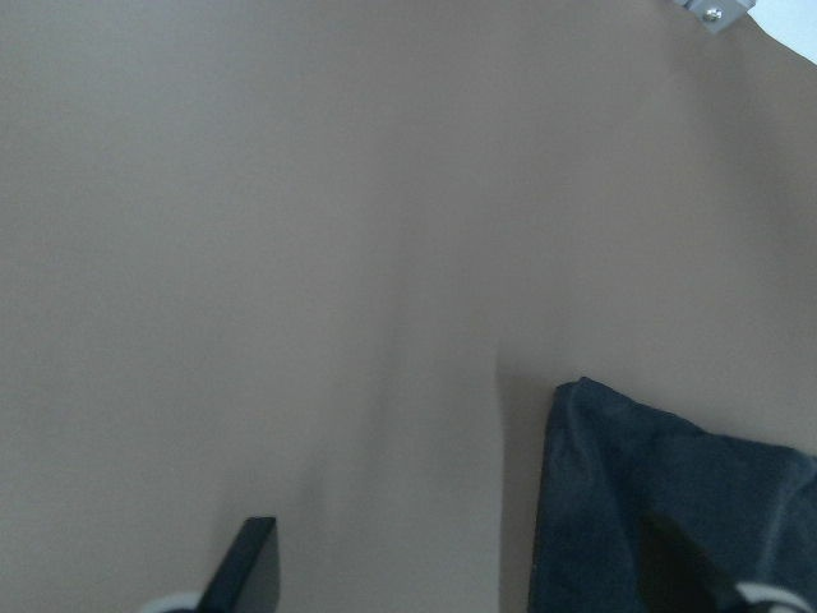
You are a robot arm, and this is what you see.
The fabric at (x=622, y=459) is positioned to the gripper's right.
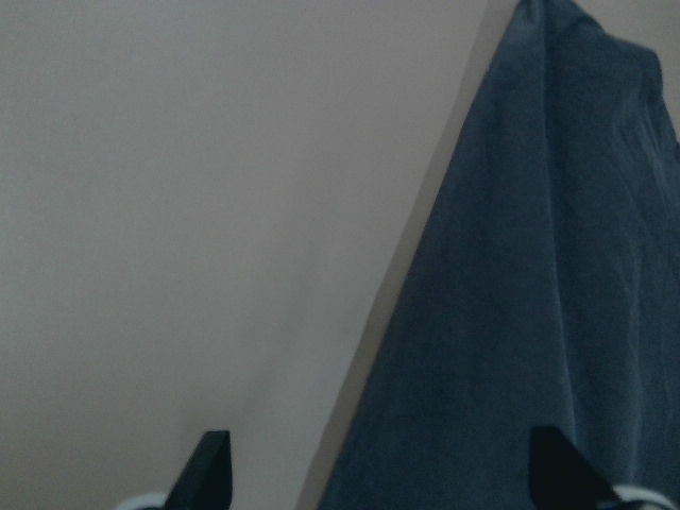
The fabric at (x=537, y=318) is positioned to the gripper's right.
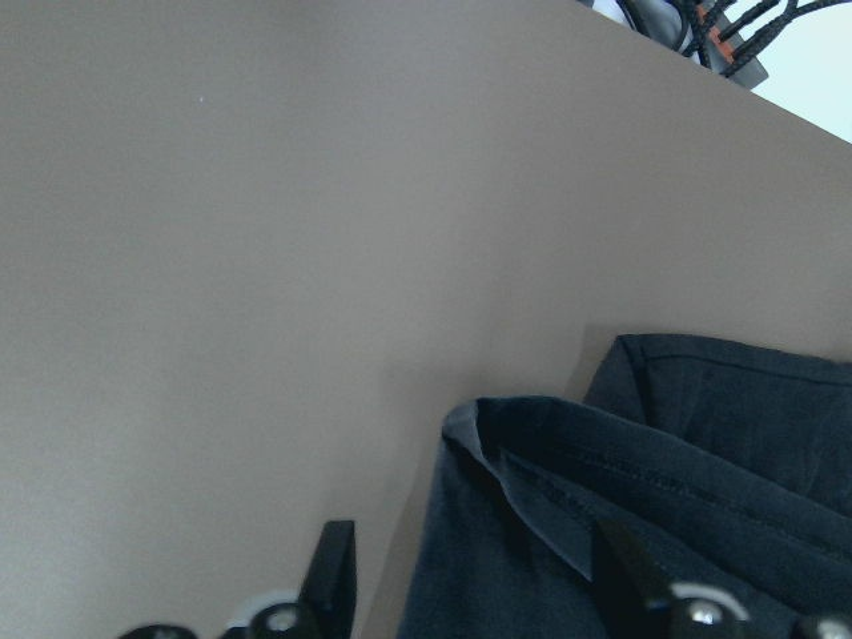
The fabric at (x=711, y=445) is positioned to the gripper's right.
